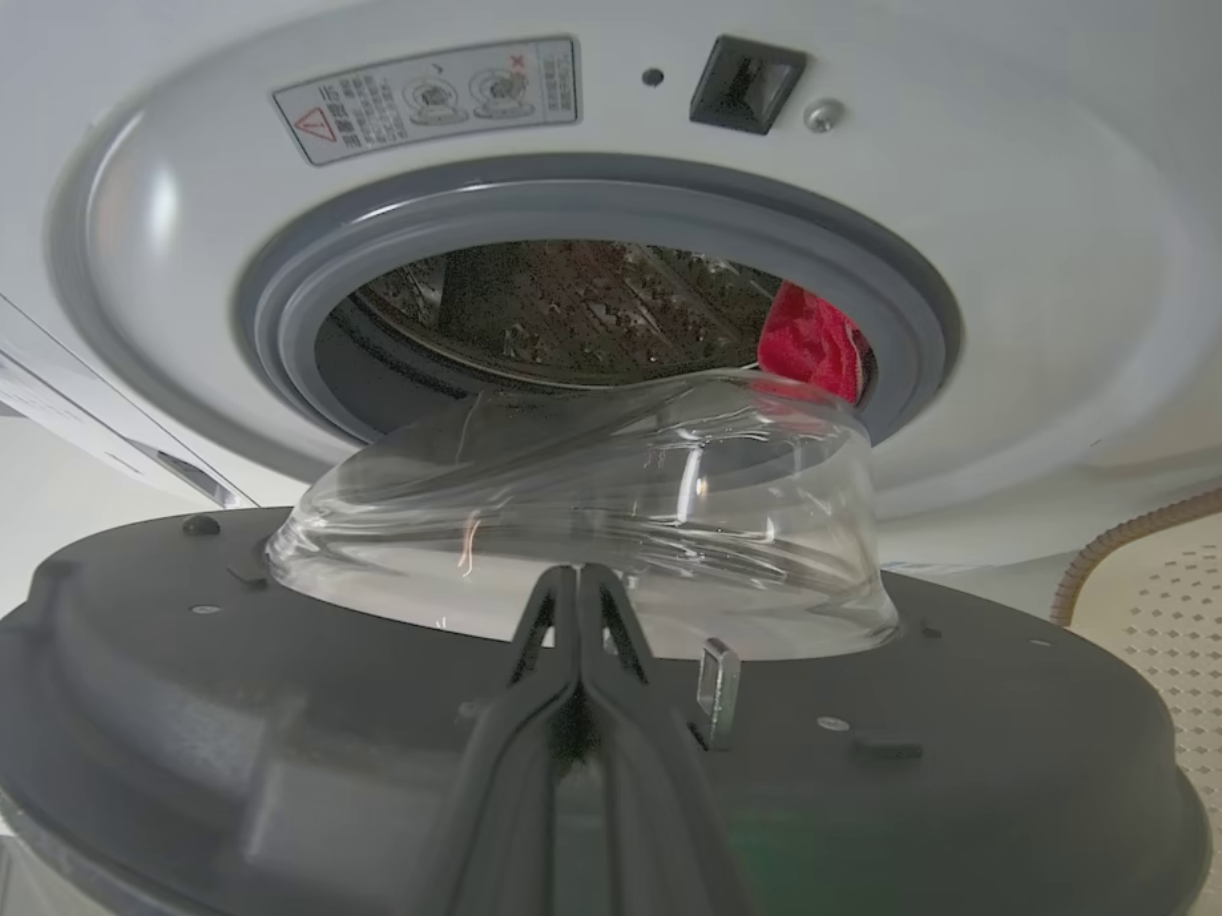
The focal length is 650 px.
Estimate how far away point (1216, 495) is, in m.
0.34
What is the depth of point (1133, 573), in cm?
38.2
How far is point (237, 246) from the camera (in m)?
0.23
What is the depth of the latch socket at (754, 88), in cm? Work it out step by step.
True size: about 2.3 cm
Edge pixels: (701, 76), (789, 96)
Apparent size = sqrt((789 - 701)^2 + (96 - 76)^2) = 90 px
Depth = focal length * true size / apparent size = 650 * 2.3 / 90 = 16.6 cm
